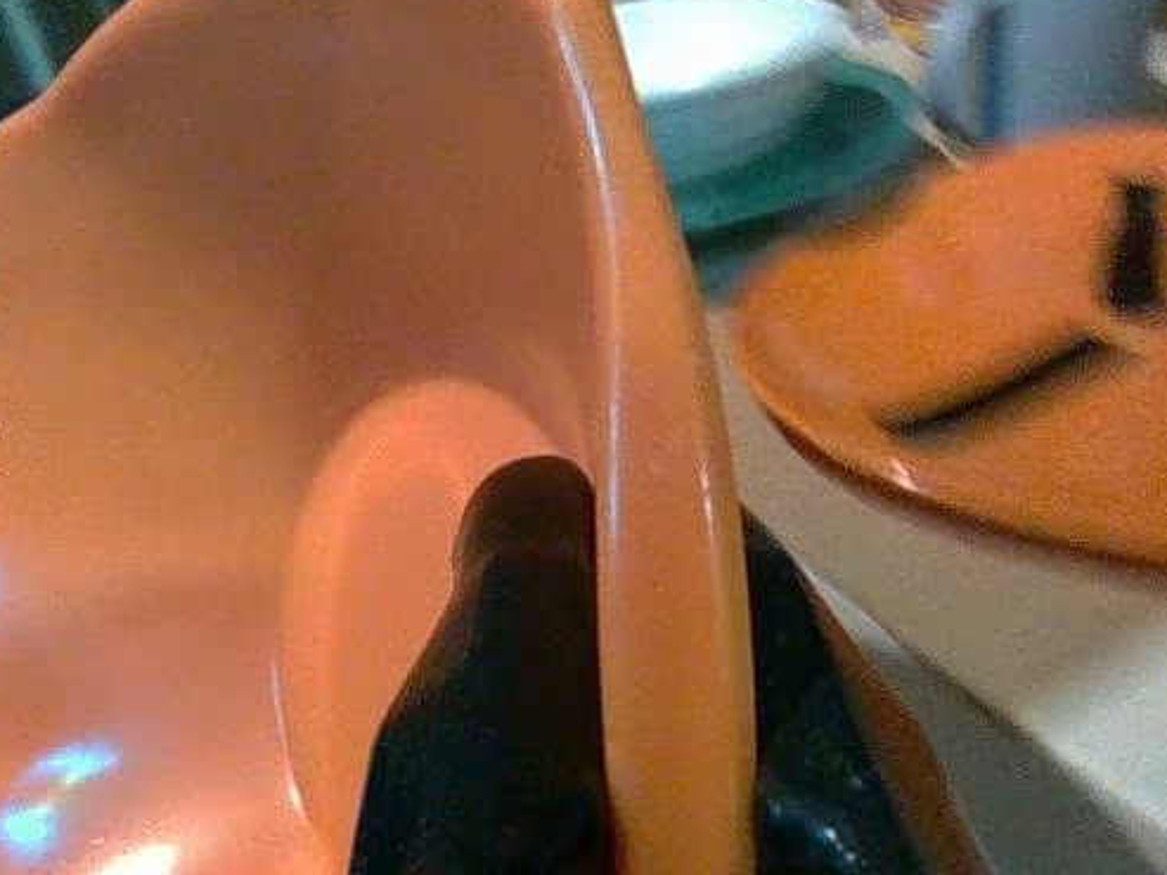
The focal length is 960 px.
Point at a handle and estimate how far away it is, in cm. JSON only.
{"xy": [962, 79], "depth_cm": 36.4}
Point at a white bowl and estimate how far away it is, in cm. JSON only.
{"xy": [716, 83], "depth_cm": 30.0}
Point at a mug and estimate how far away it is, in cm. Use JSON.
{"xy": [1047, 24], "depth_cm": 34.8}
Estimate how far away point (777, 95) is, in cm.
31.5
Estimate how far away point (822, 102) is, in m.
0.36
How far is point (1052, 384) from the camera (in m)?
0.24
